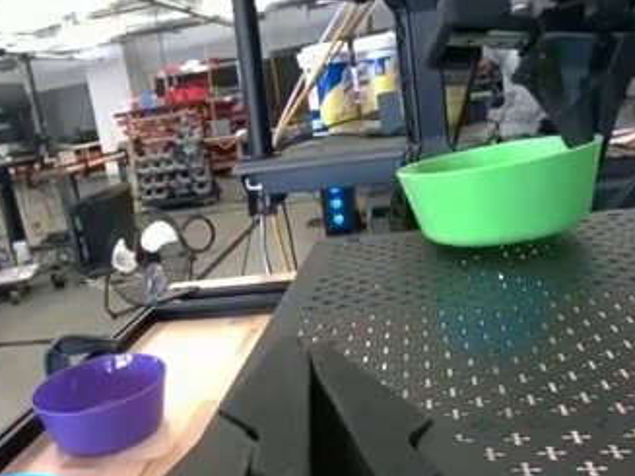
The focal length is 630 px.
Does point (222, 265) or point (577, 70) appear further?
point (222, 265)

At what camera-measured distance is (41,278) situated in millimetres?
3647

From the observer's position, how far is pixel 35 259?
11.754ft

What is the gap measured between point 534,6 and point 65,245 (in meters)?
3.699

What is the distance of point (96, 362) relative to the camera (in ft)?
1.787

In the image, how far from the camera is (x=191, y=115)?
4.399 meters

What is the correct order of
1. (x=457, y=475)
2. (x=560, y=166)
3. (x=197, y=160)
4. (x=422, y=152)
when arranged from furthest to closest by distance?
(x=197, y=160)
(x=422, y=152)
(x=560, y=166)
(x=457, y=475)

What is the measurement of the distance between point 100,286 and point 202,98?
1.672 m

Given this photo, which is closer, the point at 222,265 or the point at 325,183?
the point at 325,183

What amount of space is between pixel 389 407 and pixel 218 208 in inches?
170.43

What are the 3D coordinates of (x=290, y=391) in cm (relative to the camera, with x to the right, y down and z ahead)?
(-0.4, 2.0, 8.3)

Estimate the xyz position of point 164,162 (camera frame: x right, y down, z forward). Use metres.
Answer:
(-1.095, -0.536, 4.402)

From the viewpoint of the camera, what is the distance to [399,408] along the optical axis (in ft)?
0.259

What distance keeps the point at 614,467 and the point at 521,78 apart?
0.981ft

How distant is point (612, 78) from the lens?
1.291 feet

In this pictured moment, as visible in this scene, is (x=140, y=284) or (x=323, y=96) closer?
(x=323, y=96)

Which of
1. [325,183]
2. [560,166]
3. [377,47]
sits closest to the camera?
[560,166]

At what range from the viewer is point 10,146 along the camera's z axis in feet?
11.289

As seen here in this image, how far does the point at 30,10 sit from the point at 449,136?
439.3cm

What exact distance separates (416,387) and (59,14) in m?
4.745

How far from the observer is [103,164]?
3889 mm

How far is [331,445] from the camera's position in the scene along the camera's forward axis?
0.084 meters

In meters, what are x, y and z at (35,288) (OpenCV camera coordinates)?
(-1.672, 0.299, 3.574)
